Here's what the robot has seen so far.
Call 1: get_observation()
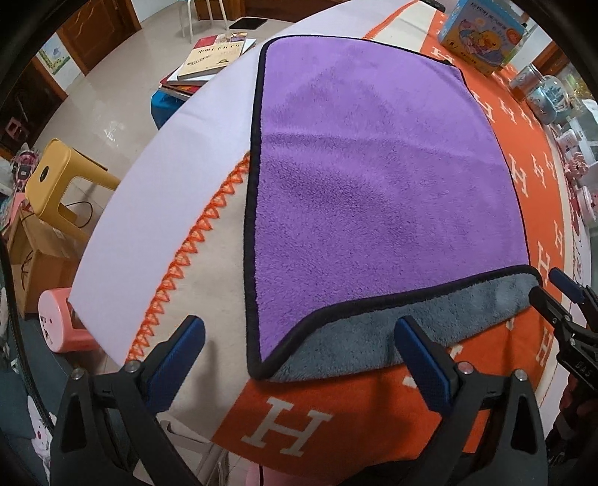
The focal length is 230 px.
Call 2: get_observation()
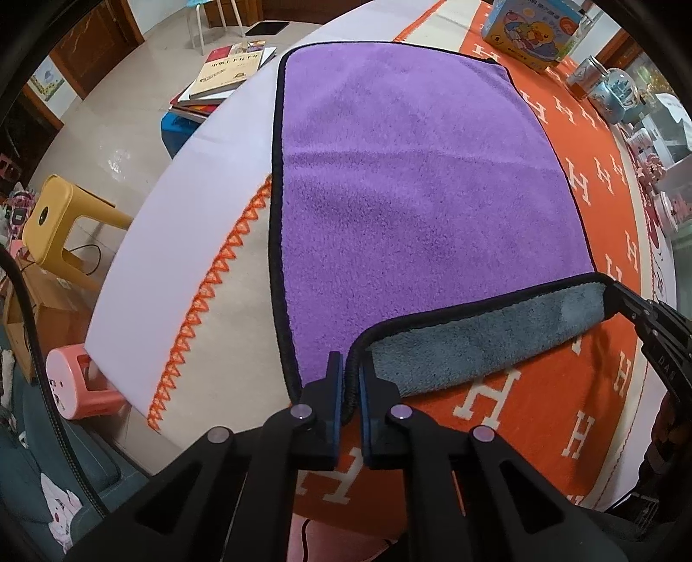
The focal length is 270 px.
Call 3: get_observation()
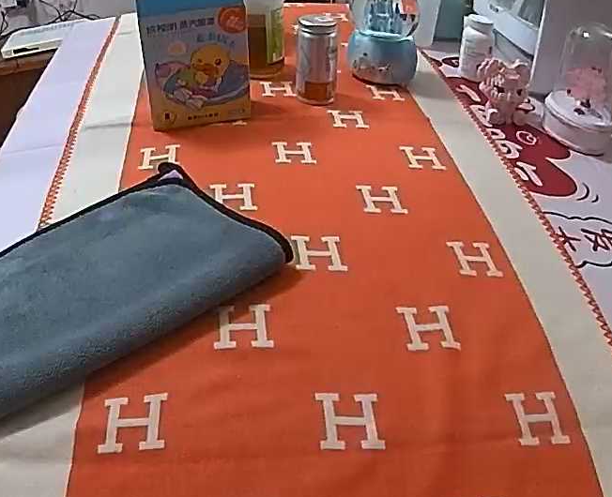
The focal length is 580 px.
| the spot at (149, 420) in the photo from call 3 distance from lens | 376 millimetres |
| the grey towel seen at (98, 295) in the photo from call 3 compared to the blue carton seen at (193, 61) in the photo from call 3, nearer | the grey towel |
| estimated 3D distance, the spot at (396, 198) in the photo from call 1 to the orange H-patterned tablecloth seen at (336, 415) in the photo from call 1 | 158 millimetres |
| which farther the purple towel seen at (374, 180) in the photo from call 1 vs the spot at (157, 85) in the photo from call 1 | the spot at (157, 85) in the photo from call 1 |
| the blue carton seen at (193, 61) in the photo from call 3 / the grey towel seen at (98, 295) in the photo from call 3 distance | 327 millimetres |
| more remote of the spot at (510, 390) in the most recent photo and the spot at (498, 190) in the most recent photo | the spot at (498, 190) in the most recent photo |
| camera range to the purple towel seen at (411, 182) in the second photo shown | 167 millimetres |
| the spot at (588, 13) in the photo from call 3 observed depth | 731 millimetres |
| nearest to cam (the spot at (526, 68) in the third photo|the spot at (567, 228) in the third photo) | the spot at (567, 228) in the third photo |
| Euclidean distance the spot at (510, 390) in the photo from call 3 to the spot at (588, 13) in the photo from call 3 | 615 millimetres |
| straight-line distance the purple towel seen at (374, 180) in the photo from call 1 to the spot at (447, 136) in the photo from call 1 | 114 millimetres |
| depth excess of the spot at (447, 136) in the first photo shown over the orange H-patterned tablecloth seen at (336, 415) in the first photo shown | 42 millimetres |
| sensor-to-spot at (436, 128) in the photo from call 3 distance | 733 millimetres |
